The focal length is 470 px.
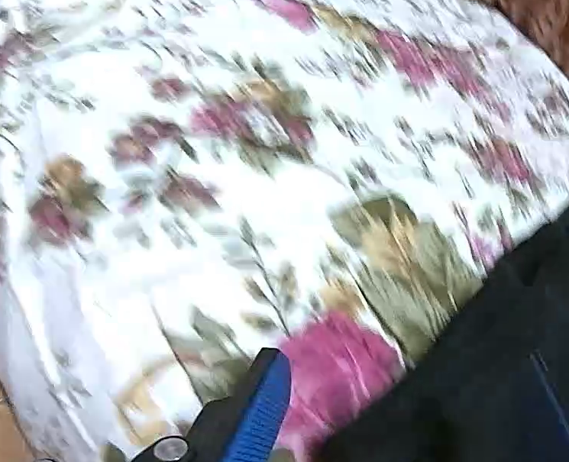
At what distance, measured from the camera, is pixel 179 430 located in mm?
125

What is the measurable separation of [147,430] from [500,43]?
591 millimetres

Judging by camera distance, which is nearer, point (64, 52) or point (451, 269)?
point (64, 52)

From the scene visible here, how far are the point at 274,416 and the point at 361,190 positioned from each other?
134 millimetres

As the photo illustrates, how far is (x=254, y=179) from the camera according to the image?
0.625ft

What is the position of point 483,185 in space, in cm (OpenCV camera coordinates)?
(13.7, -3.2, 30.5)

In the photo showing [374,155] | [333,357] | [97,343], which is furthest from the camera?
[374,155]

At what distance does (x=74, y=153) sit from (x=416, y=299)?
0.152 m

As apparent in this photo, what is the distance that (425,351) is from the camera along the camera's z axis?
0.176 metres

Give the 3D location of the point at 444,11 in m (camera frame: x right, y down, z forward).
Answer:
(0.189, -0.281, 0.522)

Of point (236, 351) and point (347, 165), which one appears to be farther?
point (347, 165)

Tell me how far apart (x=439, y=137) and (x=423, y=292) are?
157mm

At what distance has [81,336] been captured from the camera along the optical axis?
0.131m

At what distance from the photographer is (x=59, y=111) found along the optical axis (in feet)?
0.565

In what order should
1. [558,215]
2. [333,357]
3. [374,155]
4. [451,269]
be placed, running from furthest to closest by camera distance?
[558,215], [374,155], [451,269], [333,357]

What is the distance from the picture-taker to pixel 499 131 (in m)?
0.371

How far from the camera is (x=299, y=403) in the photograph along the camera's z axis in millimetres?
142

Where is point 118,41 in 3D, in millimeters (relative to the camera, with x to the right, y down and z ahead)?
(-85, -89, 206)

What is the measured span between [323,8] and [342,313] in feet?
0.849

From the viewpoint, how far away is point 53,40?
7.61 inches

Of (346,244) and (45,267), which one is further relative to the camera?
(346,244)

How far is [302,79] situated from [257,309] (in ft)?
0.473

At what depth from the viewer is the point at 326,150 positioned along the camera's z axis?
224 millimetres
